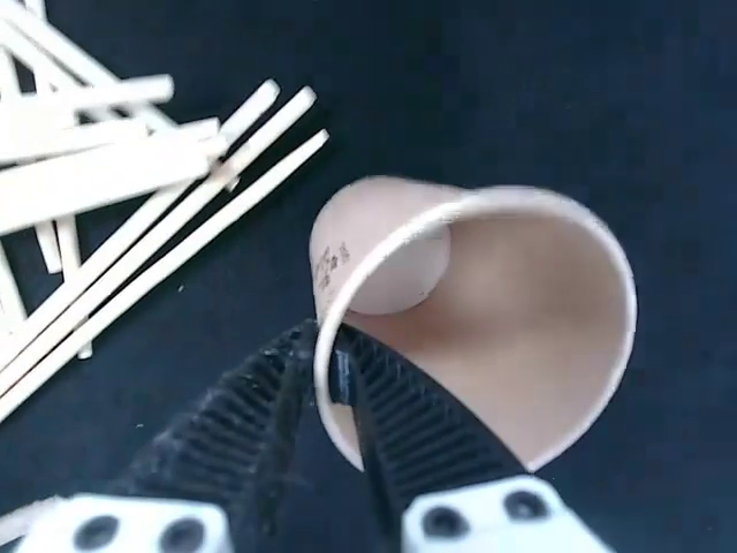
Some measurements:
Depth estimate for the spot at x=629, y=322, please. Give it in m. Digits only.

0.138

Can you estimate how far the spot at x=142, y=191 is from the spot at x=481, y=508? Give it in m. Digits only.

0.153

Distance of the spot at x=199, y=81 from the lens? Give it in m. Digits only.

0.181

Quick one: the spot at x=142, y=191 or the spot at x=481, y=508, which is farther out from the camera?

spot at x=142, y=191

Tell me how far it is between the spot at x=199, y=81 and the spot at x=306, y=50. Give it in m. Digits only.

0.039

